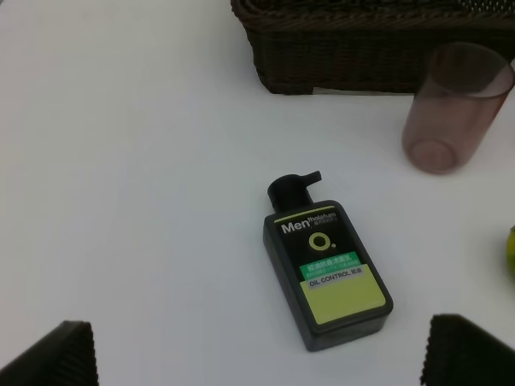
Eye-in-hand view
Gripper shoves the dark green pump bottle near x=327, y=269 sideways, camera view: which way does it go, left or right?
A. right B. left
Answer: A. right
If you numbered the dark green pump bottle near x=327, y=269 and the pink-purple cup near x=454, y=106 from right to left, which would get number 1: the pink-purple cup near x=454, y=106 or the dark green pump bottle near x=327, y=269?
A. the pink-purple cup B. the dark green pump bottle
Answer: A. the pink-purple cup
